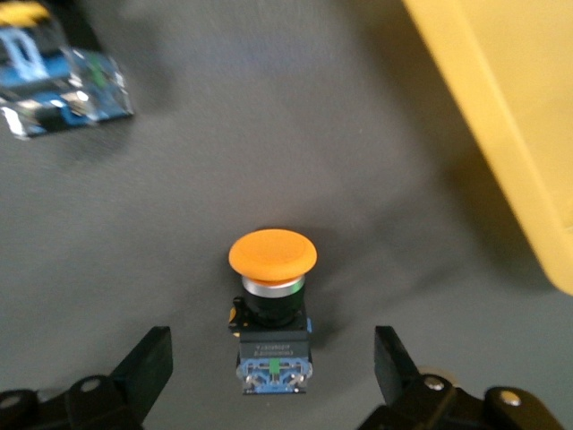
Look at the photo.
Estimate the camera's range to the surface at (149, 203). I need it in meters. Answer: That's 0.163 meters.
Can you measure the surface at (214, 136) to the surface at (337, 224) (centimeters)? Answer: ~7.3 centimeters
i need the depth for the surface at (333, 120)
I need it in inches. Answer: It's roughly 6.1 inches from the lens.
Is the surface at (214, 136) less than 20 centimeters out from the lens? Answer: yep
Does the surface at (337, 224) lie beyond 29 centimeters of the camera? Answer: nope
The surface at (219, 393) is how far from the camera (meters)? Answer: I'd estimate 0.207 meters.
